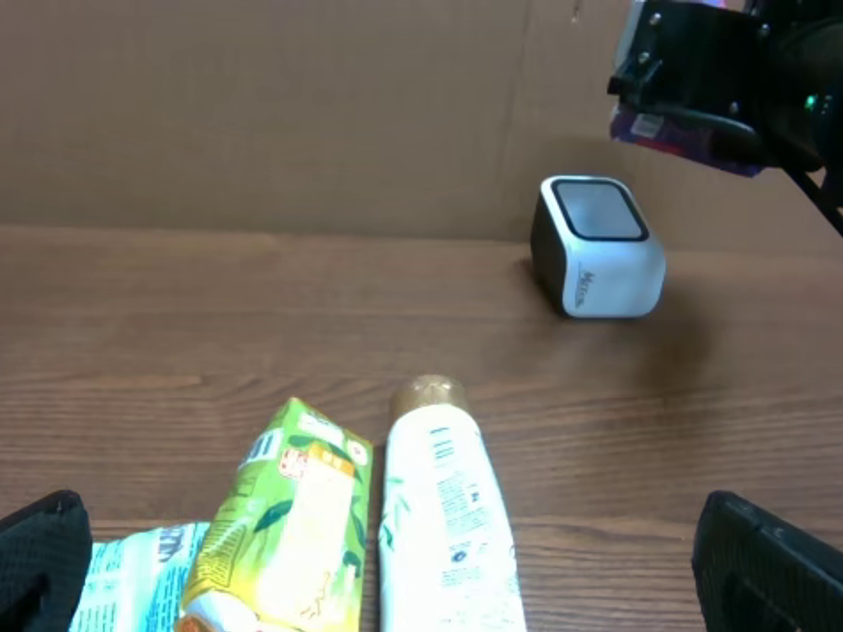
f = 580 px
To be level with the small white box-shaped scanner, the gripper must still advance 38.4 cm.
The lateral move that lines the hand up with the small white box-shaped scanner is 18.0 cm right.
